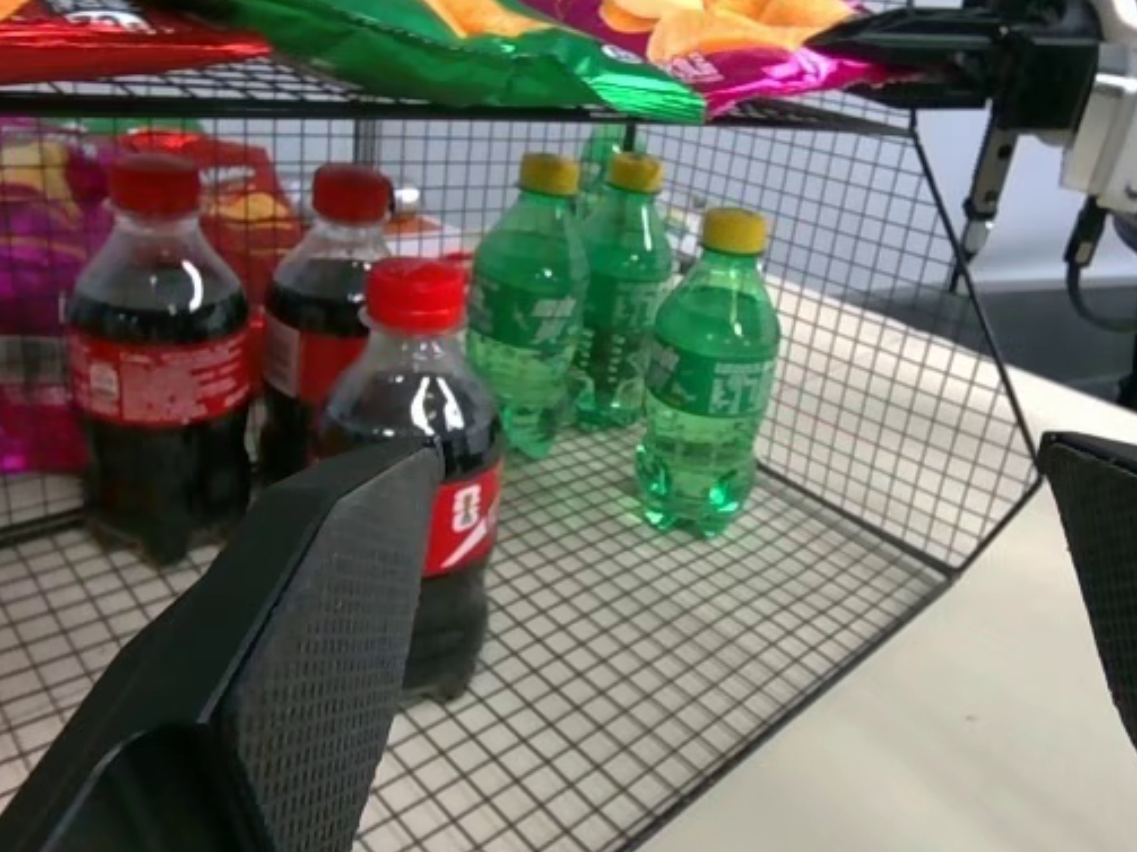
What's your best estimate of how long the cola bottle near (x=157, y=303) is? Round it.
around 16 cm
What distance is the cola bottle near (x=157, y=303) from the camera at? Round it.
around 31 cm
